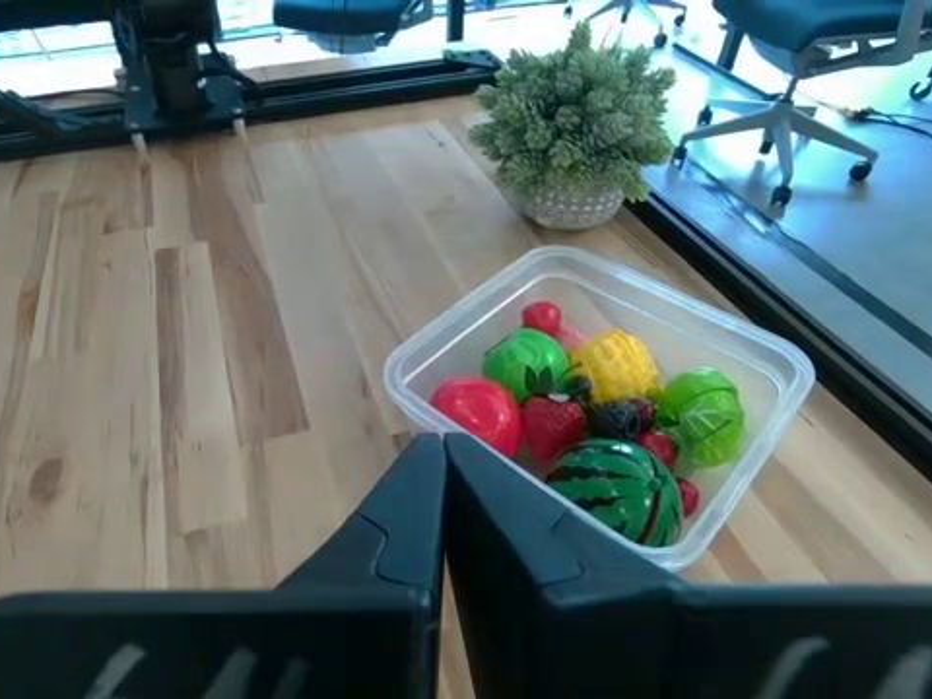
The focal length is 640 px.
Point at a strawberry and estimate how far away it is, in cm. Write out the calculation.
Location: (556, 424)
Opposite edges: (524, 431), (586, 425)
Size in the image = √((586 − 524)² + (431 − 425)²) = 62 px
Real size ≈ 3.2 cm
Depth = focal length × real size / size in the image = 640 × 3.2 / 62 = 33.0 cm
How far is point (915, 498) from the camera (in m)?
0.339
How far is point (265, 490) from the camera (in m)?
0.354
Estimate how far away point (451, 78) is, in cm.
76.2
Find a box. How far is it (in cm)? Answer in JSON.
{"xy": [606, 298], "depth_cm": 41.1}
